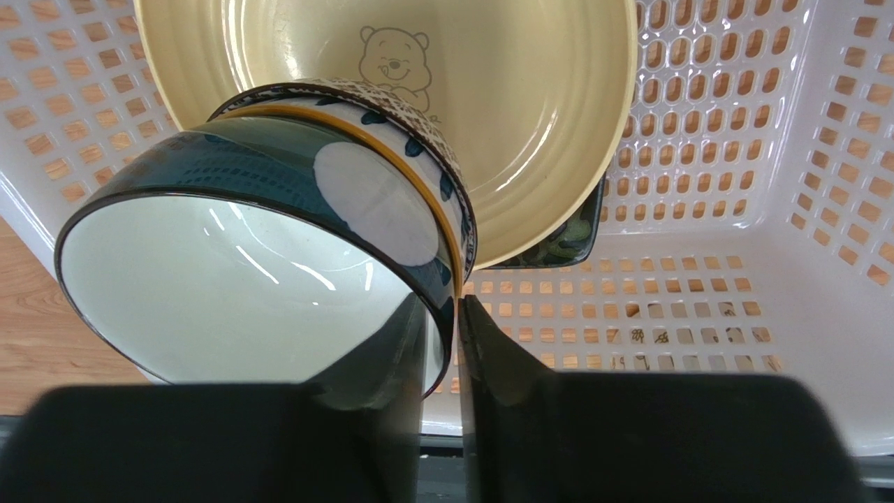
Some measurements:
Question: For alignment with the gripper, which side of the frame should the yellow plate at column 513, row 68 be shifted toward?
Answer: Left.

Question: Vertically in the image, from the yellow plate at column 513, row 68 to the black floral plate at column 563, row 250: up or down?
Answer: Down.

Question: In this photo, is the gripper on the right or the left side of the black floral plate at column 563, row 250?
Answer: Left.

